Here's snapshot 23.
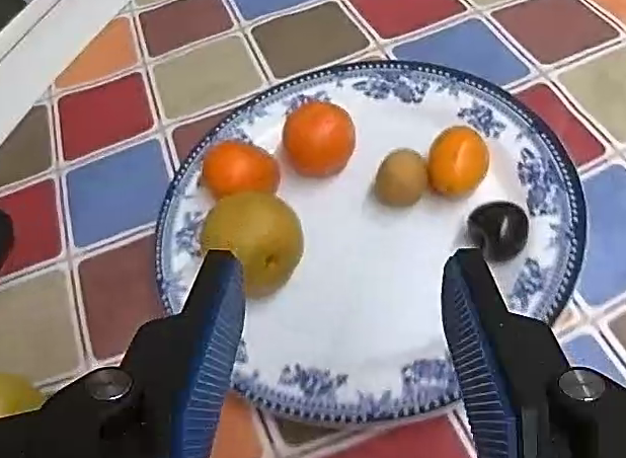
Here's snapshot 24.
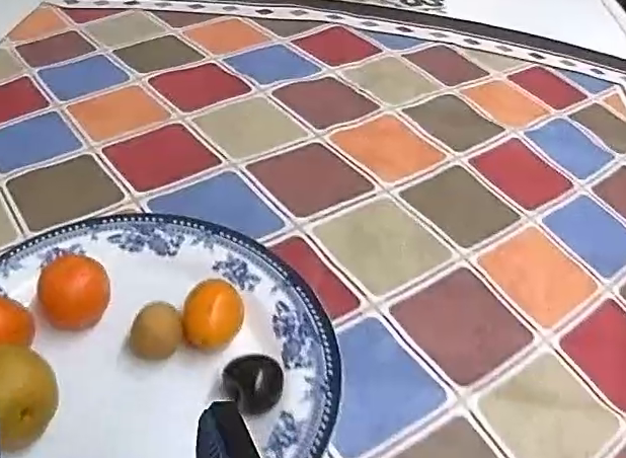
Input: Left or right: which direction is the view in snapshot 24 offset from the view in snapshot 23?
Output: right
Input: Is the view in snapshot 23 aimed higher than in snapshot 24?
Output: no
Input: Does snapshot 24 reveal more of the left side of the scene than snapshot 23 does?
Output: no
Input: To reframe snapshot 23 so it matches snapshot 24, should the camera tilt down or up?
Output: up
